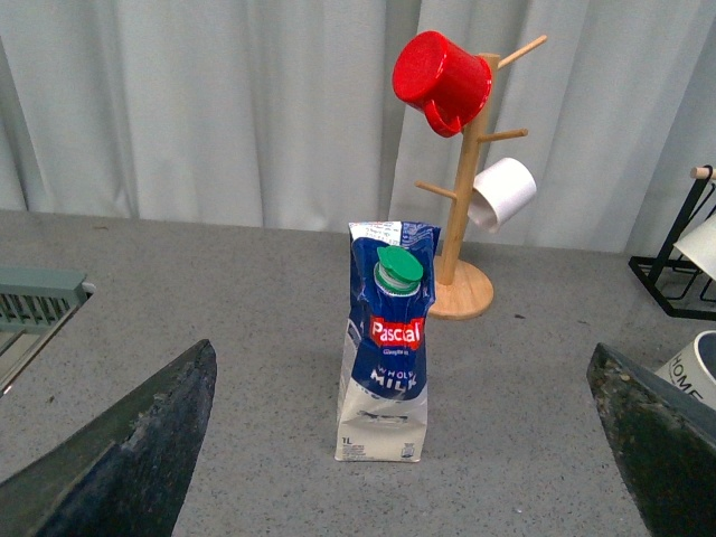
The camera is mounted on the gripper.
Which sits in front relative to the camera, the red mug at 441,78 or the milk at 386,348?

The milk

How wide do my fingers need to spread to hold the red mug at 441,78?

3.6 in

